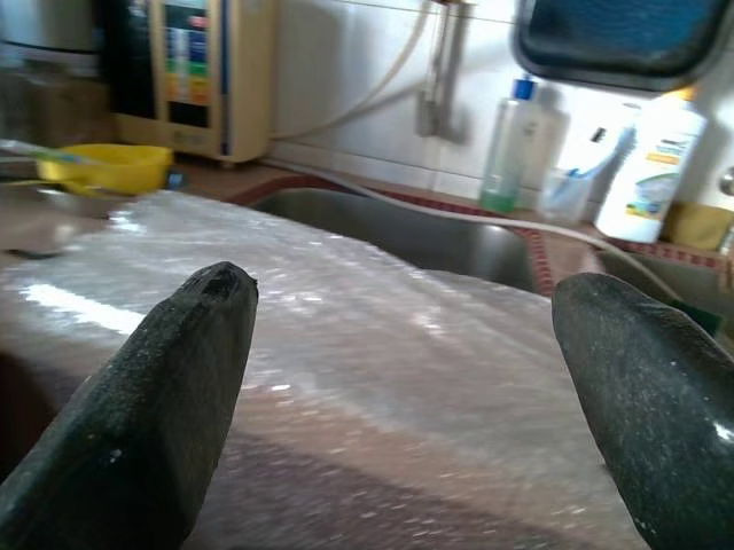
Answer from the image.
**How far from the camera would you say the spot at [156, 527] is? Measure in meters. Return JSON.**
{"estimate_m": 0.061}

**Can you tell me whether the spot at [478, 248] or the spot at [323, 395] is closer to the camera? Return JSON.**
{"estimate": "spot at [323, 395]"}

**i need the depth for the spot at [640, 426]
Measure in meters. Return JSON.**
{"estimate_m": 0.070}

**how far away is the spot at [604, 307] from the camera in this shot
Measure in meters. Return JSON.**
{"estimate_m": 0.082}

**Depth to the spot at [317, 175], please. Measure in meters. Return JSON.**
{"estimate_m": 0.773}

